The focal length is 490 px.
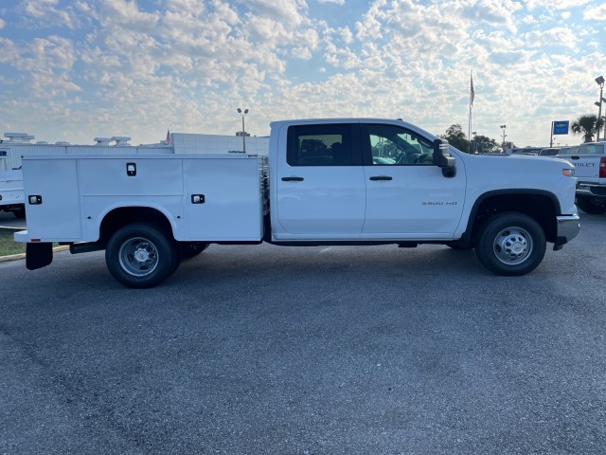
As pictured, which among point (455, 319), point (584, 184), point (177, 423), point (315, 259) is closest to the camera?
point (177, 423)

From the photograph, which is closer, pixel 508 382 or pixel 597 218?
pixel 508 382

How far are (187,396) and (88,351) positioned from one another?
55.4 inches

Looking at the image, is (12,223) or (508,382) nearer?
(508,382)

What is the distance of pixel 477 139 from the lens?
73.6 metres

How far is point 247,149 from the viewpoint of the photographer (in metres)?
50.0

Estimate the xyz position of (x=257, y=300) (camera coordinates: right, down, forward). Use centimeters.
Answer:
(-55, 88, 586)

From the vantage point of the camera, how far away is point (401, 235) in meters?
6.64

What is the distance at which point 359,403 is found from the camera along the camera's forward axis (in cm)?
343

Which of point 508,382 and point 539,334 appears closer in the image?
point 508,382

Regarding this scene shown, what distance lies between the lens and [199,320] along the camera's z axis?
522 cm

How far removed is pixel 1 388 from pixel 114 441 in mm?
1339

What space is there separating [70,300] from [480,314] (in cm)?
486

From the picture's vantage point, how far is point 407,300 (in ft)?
18.8

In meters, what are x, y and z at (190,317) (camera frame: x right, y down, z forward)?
(-1.22, 0.98, 5.35)

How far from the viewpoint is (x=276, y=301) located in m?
5.80

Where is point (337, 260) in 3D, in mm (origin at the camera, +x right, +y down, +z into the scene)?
(567, 536, 8039)

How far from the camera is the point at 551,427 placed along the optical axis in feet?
10.0

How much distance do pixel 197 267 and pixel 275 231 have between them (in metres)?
1.83

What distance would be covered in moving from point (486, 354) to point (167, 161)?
4.28 m

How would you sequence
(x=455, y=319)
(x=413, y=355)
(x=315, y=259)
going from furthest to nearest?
1. (x=315, y=259)
2. (x=455, y=319)
3. (x=413, y=355)

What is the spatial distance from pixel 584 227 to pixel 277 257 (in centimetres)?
766

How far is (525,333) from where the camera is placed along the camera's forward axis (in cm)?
464
